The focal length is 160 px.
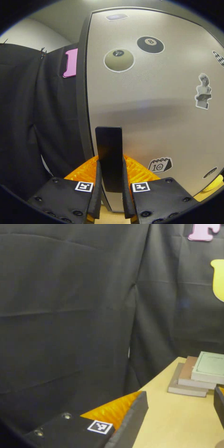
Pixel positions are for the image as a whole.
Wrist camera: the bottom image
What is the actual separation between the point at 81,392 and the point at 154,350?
0.595 metres

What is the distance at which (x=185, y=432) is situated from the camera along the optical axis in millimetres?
366

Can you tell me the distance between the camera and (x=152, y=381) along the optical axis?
70.0 centimetres

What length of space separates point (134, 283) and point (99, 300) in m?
0.313

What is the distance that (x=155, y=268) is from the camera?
0.898 meters

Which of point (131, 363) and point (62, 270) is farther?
point (131, 363)

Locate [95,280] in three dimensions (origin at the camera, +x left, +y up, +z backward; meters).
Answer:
(0.110, 0.333, -0.797)

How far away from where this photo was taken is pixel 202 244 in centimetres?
69.9

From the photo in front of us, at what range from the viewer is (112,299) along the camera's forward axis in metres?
0.888

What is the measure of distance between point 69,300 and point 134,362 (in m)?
0.695

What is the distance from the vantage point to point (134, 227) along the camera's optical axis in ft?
2.711

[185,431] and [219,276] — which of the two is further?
[219,276]

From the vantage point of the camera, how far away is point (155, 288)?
3.027 feet

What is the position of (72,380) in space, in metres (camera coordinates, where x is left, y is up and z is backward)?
(0.251, -0.279, -0.827)

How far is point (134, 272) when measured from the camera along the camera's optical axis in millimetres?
938

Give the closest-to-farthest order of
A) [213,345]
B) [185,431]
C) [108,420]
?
1. [108,420]
2. [185,431]
3. [213,345]

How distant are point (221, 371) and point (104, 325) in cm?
67.3
